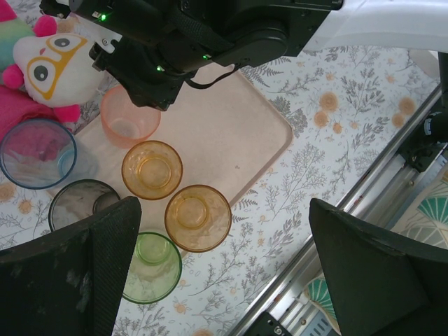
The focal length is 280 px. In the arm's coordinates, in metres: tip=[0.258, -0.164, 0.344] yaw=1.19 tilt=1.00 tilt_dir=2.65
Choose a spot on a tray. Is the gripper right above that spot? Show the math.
Tray: pixel (224, 133)
Spot straight below the gripper: (195, 203)
Offset right in the picture ≈ 0.051 m
Offset up in the picture ≈ 0.126 m
Picture right, in the arm's axes = (cos(yaw), sin(yaw)) = (cos(1.19), sin(1.19)) = (0.372, 0.928)
Picture up, in the arm's axes = (-sin(yaw), cos(yaw)) = (-0.928, 0.372)
Move = offset right · picture right + offset up · picture up = 0.051 · (0.372, 0.928) + 0.126 · (-0.928, 0.372) = (-0.098, 0.094) m
New position = tip + move = (0.258, -0.164) + (-0.098, 0.094) = (0.160, -0.070) m
Length of the move = √((-0.098)² + 0.094²) = 0.136 m
Lined up (within 0.02 m)? 0.136 ≥ 0.02, so no
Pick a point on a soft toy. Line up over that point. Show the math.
Soft toy: pixel (57, 63)
Spot straight below the gripper: (195, 203)
Offset right in the picture ≈ -0.201 m
Offset up in the picture ≈ 0.196 m
Picture right, in the arm's axes = (cos(yaw), sin(yaw)) = (cos(1.19), sin(1.19)) = (0.372, 0.928)
Picture up, in the arm's axes = (-sin(yaw), cos(yaw)) = (-0.928, 0.372)
Move = offset right · picture right + offset up · picture up = -0.201 · (0.372, 0.928) + 0.196 · (-0.928, 0.372) = (-0.257, -0.114) m
New position = tip + move = (0.258, -0.164) + (-0.257, -0.114) = (0.001, -0.278) m
Length of the move = √((-0.257)² + (-0.114)²) = 0.281 m
Lined up before moving (within 0.02 m)? 0.281 ≥ 0.02, so no
